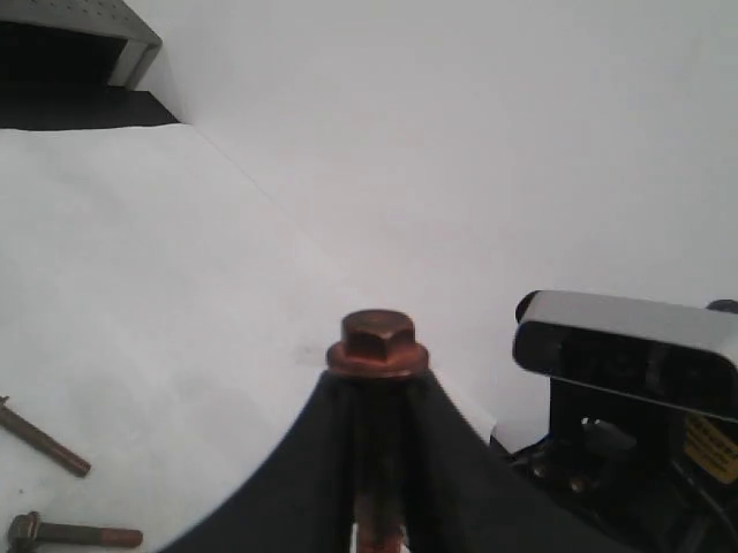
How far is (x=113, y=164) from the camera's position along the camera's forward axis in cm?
61.4

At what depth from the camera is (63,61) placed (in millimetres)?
656

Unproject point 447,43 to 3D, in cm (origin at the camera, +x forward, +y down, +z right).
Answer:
(62.4, -22.8, 8.5)

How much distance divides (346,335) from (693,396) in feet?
0.445

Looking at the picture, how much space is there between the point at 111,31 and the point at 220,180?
8.35 inches

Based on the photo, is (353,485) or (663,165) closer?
(353,485)

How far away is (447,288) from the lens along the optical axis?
0.682 meters

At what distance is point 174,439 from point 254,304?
0.196 m

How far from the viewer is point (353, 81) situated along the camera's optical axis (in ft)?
2.212

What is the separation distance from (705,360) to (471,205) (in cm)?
48.0

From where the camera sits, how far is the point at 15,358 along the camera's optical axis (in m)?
0.388

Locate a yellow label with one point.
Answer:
(706,442)

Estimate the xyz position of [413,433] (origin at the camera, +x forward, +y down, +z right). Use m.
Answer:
(0.091, 0.029, 0.007)

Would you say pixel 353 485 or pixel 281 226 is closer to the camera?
pixel 353 485

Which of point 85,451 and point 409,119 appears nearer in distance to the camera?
point 85,451

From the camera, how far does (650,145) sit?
22.42 inches

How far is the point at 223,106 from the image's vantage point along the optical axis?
0.749 m

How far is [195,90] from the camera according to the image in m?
0.760
